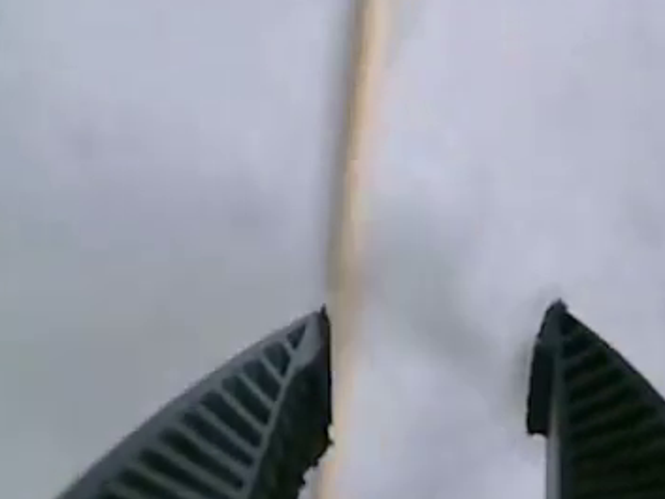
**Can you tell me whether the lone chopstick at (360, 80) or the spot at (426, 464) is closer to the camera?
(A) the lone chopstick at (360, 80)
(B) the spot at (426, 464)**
A

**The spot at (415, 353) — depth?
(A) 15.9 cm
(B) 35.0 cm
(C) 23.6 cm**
A

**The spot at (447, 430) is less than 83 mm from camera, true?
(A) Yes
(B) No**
B

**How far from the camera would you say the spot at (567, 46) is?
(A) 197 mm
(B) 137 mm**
B

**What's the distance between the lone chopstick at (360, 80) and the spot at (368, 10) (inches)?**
0.5 in.

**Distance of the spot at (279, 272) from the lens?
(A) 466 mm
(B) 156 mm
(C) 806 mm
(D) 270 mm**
B

